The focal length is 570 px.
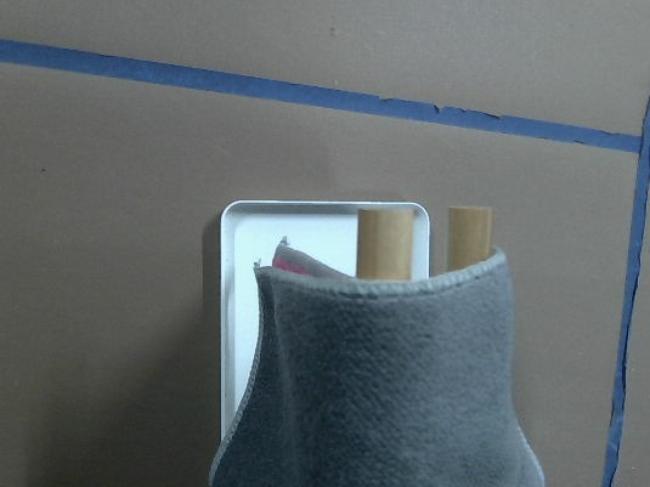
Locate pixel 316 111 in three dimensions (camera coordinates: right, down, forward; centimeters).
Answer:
(-0.4, -6.6, 28.2)

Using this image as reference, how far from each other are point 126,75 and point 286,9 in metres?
0.083

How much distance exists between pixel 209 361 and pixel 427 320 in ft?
0.608

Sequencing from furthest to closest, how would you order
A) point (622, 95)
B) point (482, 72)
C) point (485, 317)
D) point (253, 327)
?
point (622, 95)
point (482, 72)
point (253, 327)
point (485, 317)

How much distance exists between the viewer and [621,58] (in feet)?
1.065

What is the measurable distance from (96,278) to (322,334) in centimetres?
17.8

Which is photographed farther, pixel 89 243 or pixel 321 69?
pixel 321 69

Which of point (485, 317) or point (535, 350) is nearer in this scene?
point (485, 317)

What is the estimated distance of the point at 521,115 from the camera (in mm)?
311

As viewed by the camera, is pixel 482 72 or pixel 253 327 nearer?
pixel 253 327

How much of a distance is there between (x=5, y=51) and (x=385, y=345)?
227 mm

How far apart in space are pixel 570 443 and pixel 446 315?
26.9cm

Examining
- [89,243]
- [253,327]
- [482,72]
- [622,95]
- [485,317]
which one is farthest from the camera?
[622,95]

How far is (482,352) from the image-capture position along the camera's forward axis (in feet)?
0.395

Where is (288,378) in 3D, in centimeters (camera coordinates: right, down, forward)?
(-0.8, 3.1, 13.2)

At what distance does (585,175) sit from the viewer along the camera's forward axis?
323 millimetres

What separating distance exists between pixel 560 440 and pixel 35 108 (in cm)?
32.8

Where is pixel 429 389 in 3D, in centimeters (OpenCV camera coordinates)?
(2.1, 3.0, 11.6)

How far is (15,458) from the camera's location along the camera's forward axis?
25.6 cm

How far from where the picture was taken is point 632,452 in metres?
0.343

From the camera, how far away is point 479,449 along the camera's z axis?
12.7 cm

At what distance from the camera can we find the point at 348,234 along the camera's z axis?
0.290 m

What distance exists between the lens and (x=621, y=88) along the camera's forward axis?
1.068 ft
